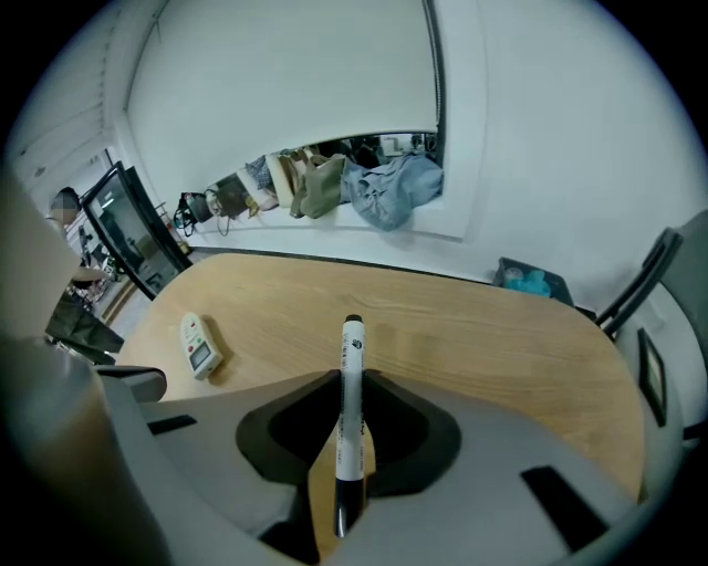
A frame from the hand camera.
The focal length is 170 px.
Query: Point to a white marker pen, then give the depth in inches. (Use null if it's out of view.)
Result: (353, 408), 3.8 inches
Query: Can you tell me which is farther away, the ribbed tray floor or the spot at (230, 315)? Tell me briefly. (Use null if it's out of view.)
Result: null
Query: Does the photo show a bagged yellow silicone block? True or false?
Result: False
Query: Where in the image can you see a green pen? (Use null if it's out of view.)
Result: null
